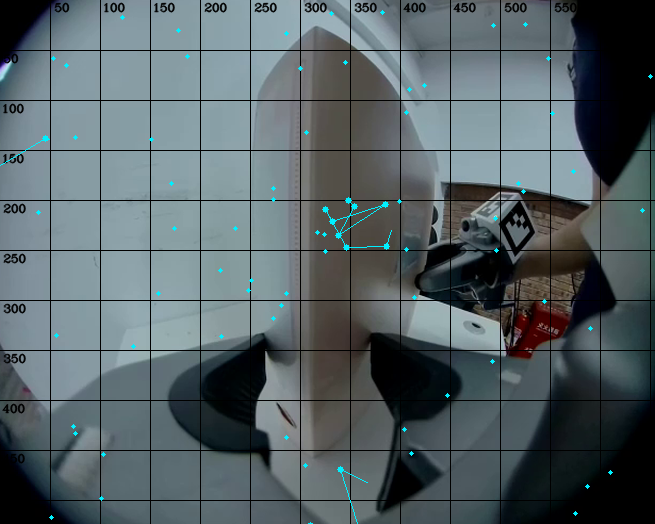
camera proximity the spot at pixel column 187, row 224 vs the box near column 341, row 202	box near column 341, row 202
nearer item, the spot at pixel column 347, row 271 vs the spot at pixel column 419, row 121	spot at pixel column 347, row 271
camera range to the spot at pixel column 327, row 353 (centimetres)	7.0
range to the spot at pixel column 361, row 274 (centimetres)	7.8
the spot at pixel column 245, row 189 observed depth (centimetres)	35.5
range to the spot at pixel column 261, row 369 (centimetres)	7.4
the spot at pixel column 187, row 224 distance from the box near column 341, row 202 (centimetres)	39.0
